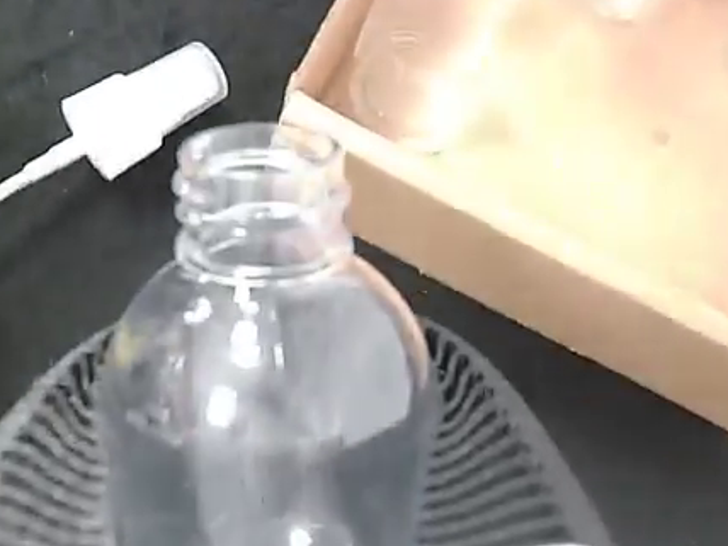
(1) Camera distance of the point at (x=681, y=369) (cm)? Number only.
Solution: 19.3
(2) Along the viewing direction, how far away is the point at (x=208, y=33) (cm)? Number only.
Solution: 21.7
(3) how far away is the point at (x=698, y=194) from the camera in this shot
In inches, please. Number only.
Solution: 9.4
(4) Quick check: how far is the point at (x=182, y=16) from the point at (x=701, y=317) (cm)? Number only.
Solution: 15.6
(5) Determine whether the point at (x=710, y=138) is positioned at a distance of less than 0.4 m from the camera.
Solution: Yes
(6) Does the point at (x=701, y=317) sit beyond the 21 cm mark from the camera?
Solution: No
